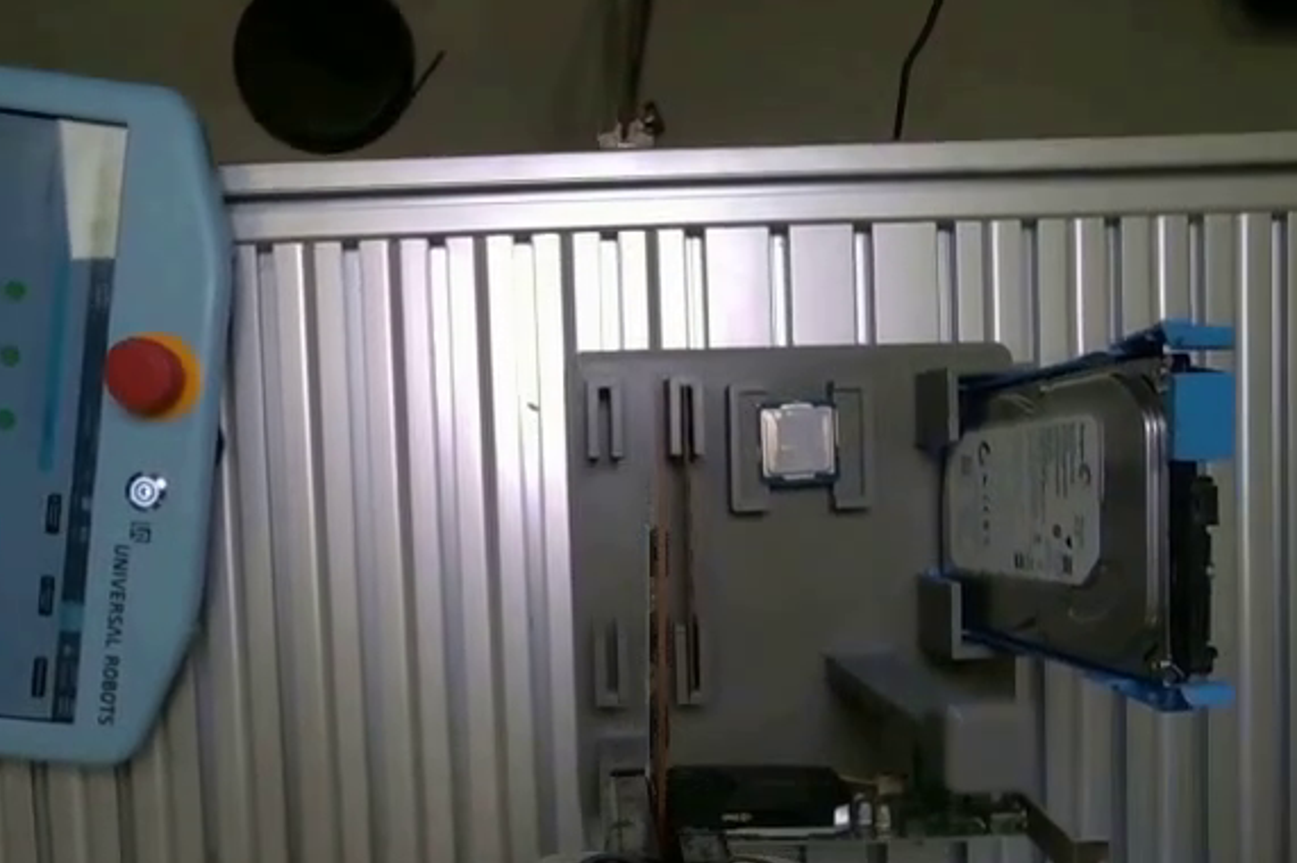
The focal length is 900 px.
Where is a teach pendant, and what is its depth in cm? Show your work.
Pixel: (14, 412)
Edge pixels: (43, 73), (43, 759)
Span in pixels = 759 - 73 = 686 px
Real span ≈ 29.4 cm
Depth = focal length · real span / span in pixels = 900 · 29.4 / 686 = 38.6 cm
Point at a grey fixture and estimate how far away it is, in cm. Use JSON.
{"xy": [809, 637], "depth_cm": 41.7}
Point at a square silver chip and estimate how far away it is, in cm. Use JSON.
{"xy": [798, 439], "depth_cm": 40.2}
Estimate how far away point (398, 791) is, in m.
0.424
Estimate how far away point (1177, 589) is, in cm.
27.0
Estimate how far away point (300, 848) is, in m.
0.426
